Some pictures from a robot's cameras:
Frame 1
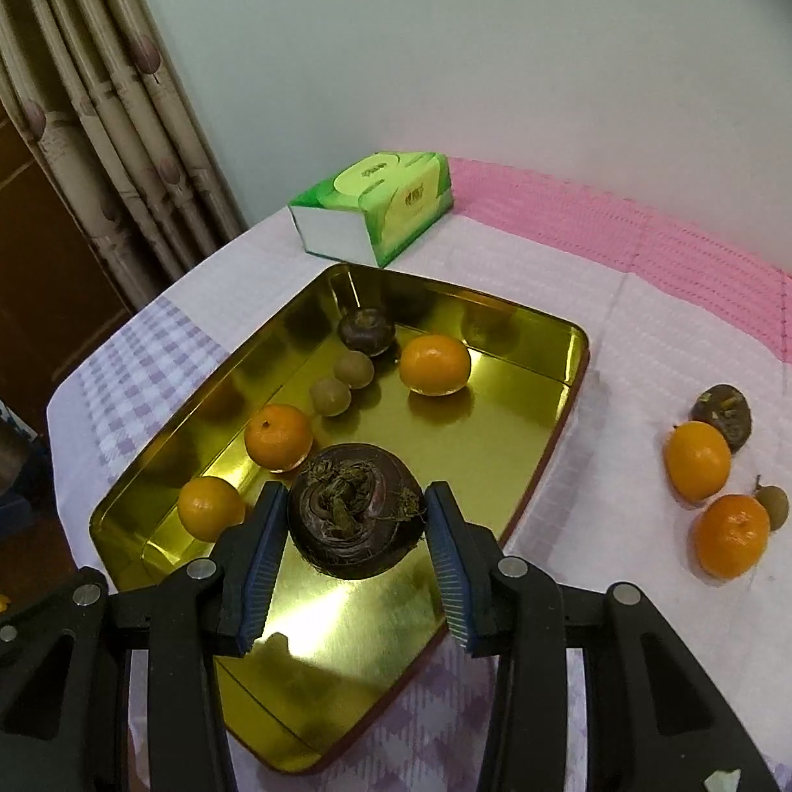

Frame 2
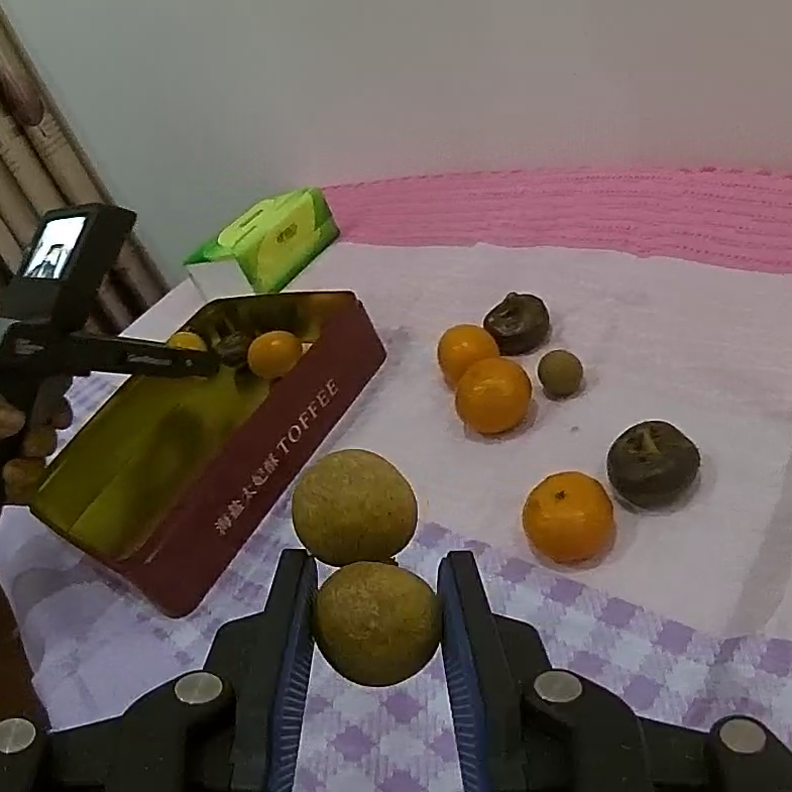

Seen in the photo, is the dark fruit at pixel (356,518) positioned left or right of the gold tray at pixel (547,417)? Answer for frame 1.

left

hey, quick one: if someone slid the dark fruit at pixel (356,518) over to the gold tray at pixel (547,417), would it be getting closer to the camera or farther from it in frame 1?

farther

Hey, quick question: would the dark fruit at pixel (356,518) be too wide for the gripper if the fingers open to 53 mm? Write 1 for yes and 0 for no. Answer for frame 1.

0

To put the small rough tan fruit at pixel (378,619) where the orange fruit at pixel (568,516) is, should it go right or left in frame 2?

right

